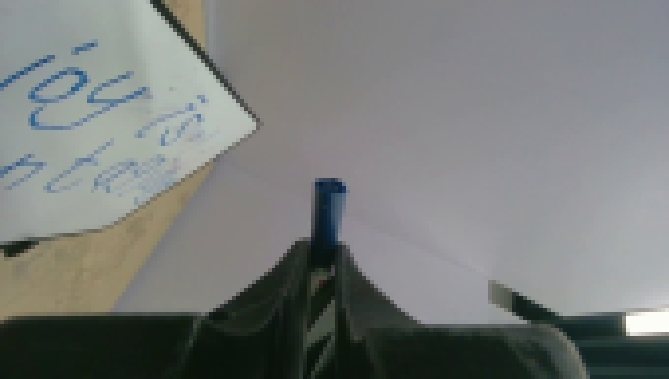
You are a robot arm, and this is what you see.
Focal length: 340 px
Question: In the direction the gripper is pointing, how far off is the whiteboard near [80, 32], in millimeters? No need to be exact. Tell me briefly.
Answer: Close to 105mm.

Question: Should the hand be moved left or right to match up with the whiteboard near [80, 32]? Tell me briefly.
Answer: Left!

